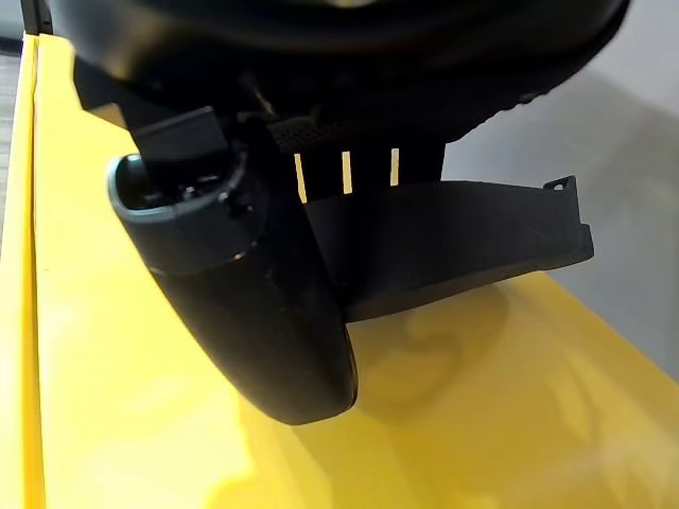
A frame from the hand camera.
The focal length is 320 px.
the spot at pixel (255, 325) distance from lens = 6.4 centimetres
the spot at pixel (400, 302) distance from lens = 9.4 centimetres
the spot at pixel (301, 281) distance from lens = 6.5 centimetres
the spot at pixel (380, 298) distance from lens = 8.9 centimetres
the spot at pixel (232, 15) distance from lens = 4.6 centimetres
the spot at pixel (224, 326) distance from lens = 6.3 centimetres
